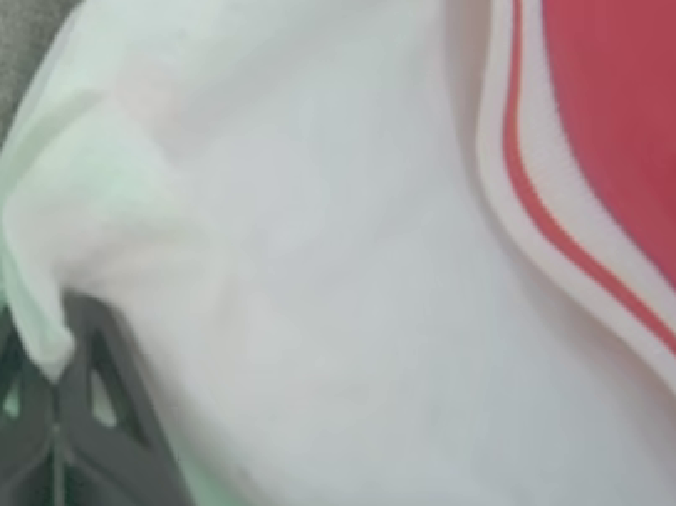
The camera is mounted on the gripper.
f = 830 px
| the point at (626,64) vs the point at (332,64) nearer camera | The point at (332,64) |
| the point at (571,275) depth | 129mm |
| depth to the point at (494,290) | 125mm |
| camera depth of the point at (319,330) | 108mm |
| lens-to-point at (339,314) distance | 111mm |
